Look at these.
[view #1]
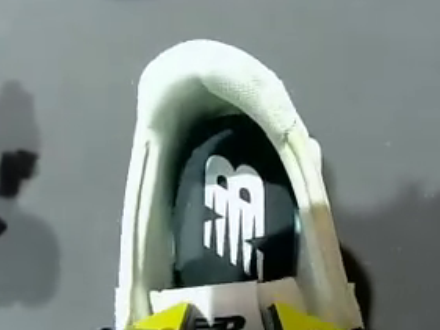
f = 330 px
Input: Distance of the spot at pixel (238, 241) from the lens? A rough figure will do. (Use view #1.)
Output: Its depth is about 15 centimetres.
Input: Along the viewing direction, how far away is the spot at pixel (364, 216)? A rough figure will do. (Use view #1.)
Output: I'd say 18 centimetres.
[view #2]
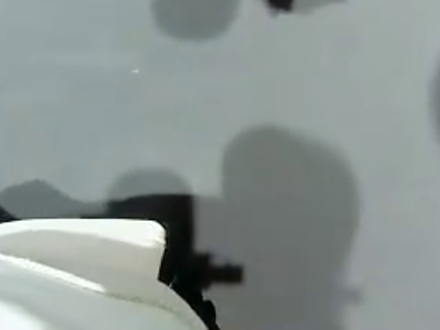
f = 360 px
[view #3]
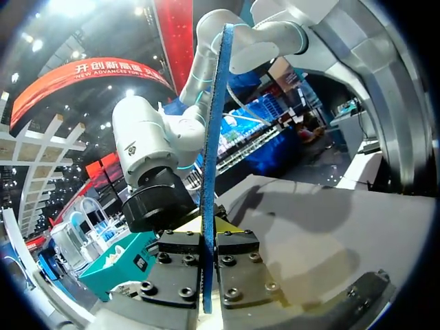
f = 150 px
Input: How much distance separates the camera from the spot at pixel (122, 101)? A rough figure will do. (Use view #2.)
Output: About 30 centimetres from the camera.
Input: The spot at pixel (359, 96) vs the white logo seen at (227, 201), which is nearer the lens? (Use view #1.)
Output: I'd say the white logo seen at (227, 201).
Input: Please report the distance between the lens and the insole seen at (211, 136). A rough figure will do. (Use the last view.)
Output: Depth: 8 centimetres.
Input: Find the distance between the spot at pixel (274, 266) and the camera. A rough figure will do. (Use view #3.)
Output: Maybe 21 centimetres.
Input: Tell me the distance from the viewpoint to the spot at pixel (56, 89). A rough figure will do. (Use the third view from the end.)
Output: Maybe 25 centimetres.
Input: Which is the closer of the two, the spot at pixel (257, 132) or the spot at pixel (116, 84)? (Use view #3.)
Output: The nearer one is the spot at pixel (257, 132).
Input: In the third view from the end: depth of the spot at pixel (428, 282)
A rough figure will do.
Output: 17 centimetres, roughly.
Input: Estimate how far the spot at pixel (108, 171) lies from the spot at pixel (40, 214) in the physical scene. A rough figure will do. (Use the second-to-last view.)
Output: Around 8 centimetres.
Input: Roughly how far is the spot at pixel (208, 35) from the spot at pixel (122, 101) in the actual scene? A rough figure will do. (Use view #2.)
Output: Around 9 centimetres, point to point.
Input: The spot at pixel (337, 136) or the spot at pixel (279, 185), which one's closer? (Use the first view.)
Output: The spot at pixel (279, 185) is the nearer one.
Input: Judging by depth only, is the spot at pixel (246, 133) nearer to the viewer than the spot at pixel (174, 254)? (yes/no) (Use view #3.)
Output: No.
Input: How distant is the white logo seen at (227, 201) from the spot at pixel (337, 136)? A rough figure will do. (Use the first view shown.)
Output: That's roughly 9 centimetres.
